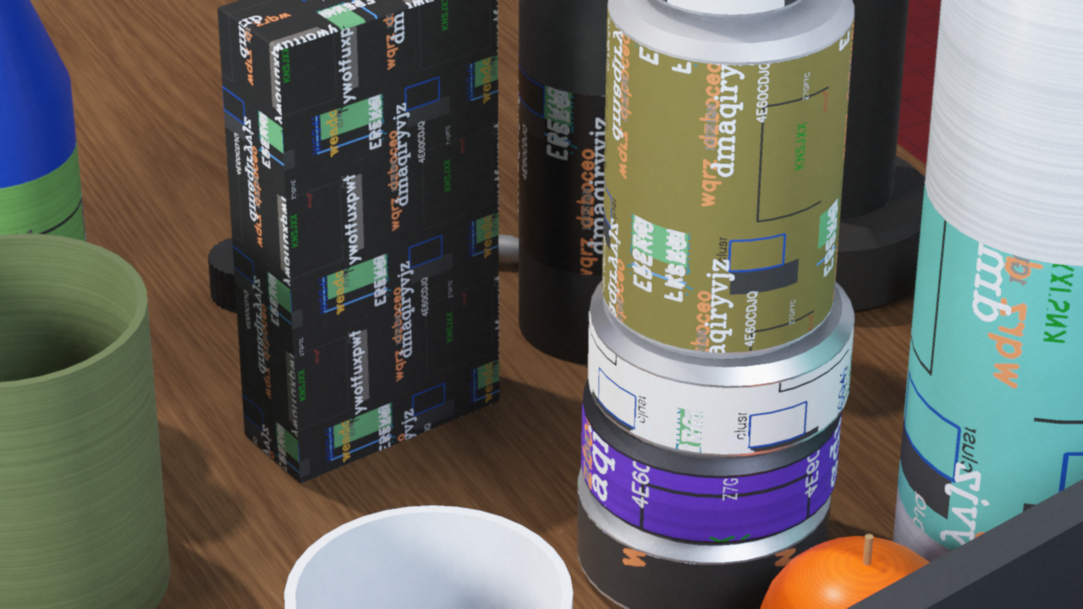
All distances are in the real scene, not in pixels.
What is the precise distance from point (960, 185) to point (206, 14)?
1.815 feet

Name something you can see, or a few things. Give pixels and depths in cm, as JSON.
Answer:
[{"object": "can", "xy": [723, 174], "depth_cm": 83.8}]

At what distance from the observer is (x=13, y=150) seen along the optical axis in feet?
3.08

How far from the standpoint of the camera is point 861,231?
107.9 cm

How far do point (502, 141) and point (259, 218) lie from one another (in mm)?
267

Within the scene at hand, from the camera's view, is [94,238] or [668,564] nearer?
[668,564]

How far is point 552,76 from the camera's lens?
1.00 m

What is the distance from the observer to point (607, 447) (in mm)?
909

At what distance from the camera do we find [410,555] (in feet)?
2.78

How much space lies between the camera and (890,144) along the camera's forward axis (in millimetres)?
1082

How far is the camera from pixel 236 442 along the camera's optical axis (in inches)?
40.18

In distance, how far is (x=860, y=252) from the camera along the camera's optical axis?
107.6 centimetres

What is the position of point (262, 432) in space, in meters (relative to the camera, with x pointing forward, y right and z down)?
(1.010, -0.100, 0.046)

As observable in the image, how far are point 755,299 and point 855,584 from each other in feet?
0.30

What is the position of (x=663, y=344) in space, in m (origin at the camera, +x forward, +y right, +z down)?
(0.877, 0.038, 0.012)

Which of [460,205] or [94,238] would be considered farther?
[94,238]

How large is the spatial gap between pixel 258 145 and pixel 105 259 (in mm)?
64

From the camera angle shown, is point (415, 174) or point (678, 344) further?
point (415, 174)
